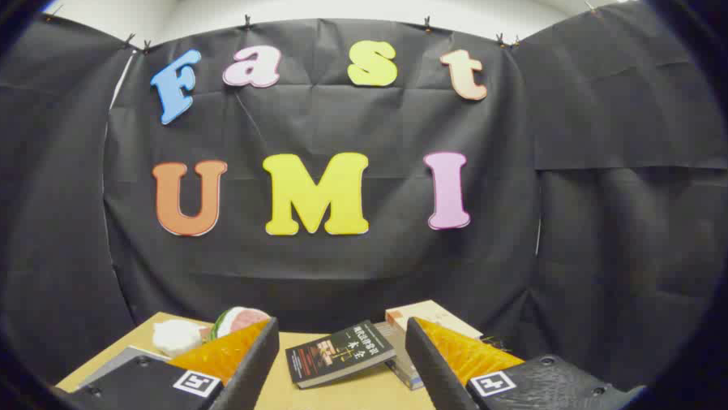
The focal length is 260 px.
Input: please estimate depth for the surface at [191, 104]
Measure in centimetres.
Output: About 77.1 centimetres
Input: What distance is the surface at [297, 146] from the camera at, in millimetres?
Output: About 820 millimetres
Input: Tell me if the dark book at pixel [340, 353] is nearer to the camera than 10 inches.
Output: Nope
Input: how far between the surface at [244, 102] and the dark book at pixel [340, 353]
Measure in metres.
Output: About 0.948 metres
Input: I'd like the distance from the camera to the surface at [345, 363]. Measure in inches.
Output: About 19.2 inches
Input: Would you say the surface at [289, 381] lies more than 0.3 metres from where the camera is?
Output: Yep
